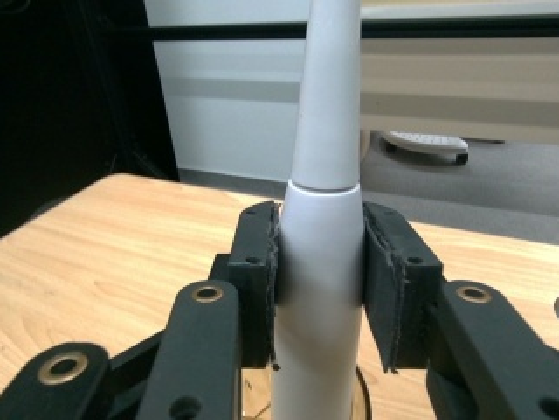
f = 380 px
In this picture, how far from the camera is the white electric toothbrush at x=320, y=254 (mm)?
=> 89 mm
Report the depth value at pixel x=425, y=326. Measure in mm.
=> 76 mm
Measure the straight-line distance from pixel x=434, y=371 to the white electric toothbrush at x=320, y=254. Measure in mm.
=> 33 mm
Of pixel x=187, y=81 and pixel x=7, y=277, which lies nearer to the camera?
=> Pixel x=7, y=277
What's the depth to pixel x=224, y=298 (mm)?
=> 69 mm
I'm wondering how far pixel x=425, y=326 is from pixel x=462, y=300. Measure in mm.
=> 11 mm
depth check: pixel x=41, y=326 beyond pixel x=434, y=371? Write 1 for yes and 0 for no.
=> 1
Compute the depth of pixel x=462, y=300 in camera coordinates. Measure in mm.
=> 68 mm
